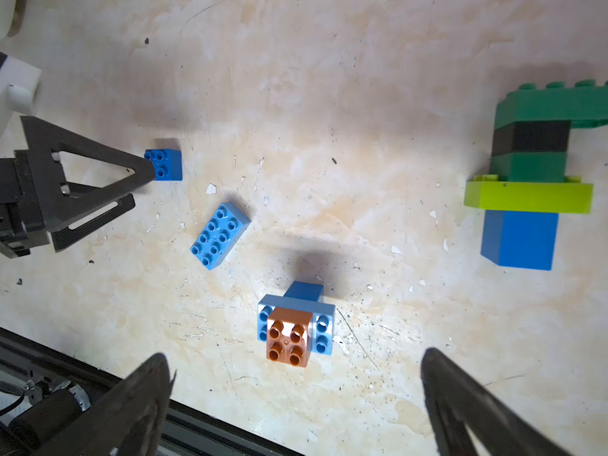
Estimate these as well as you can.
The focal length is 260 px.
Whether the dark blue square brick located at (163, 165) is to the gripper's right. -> No
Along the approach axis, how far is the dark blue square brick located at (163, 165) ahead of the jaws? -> 20.6 centimeters
